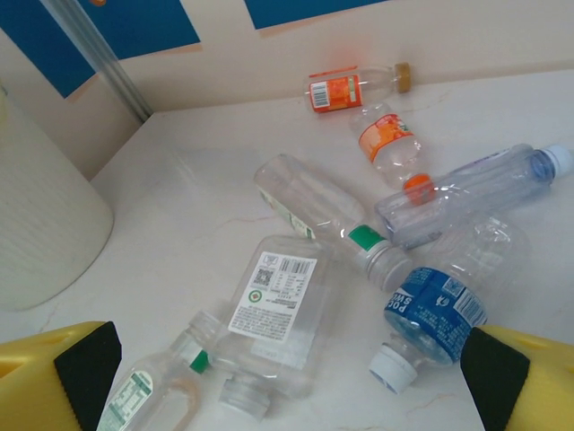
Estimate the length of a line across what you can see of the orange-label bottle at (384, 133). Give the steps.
Actual span ≈ 5.5 cm
Endpoints: (362, 148), (403, 122)
Apparent span = sqrt((403 - 362)^2 + (148 - 122)^2) = 49 px
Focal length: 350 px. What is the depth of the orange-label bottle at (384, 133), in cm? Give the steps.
Distance = focal length * actual span / apparent span = 350 * 5.5 / 49 = 39.3 cm
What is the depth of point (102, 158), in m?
0.800
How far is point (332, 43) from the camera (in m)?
0.552
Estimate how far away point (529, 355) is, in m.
0.073
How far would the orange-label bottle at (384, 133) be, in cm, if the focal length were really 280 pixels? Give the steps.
Distance = focal length * actual span / apparent span = 280 * 5.5 / 49 = 31.4 cm
